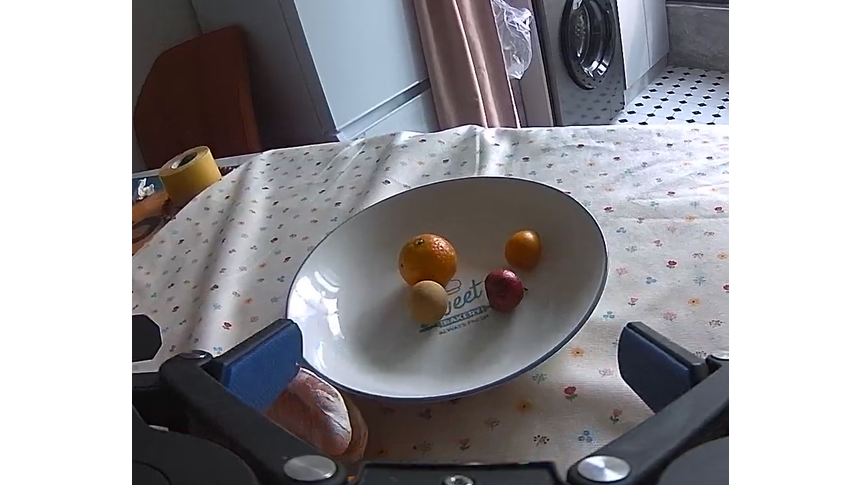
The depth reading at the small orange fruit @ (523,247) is 13.3 inches.
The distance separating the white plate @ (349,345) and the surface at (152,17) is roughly 53.4 inches.
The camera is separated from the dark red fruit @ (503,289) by 12.3 inches.
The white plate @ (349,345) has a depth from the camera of 12.5 inches.
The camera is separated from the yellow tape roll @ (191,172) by 23.5 inches.
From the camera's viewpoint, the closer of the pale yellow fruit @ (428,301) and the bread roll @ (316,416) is the bread roll.
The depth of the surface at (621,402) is 9.5 inches.
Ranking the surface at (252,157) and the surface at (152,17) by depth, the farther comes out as the surface at (152,17).
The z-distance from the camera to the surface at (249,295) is 15.9 inches.
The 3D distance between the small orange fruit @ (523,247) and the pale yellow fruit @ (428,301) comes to 3.0 inches.
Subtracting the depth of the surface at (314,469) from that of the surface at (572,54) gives 65.6 inches.
